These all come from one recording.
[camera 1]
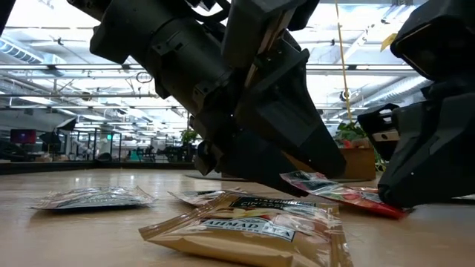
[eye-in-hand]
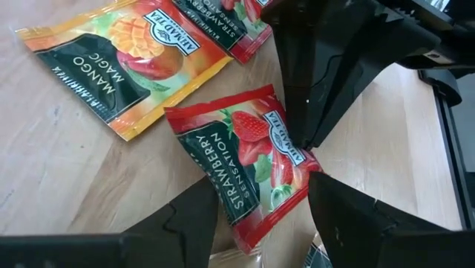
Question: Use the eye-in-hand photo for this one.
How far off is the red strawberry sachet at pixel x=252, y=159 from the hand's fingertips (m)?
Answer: 0.010 metres

